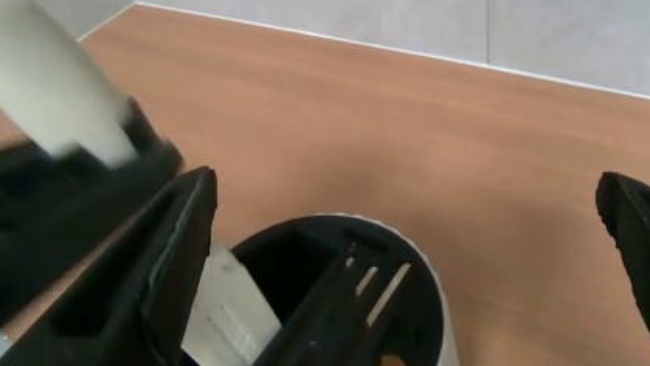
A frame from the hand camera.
Along the camera's viewing axis, the black divider insert at (321, 331) is 27 centimetres out.
The spot at pixel (141, 76) and the spot at pixel (511, 355) differ in depth, and the closer of them is the spot at pixel (511, 355).
The scene depth at the spot at pixel (574, 50) is 57 centimetres.
The distance between the lens and the spot at pixel (576, 19) is 55 centimetres.
From the look of it, the spot at pixel (56, 224) is 18 centimetres from the camera.
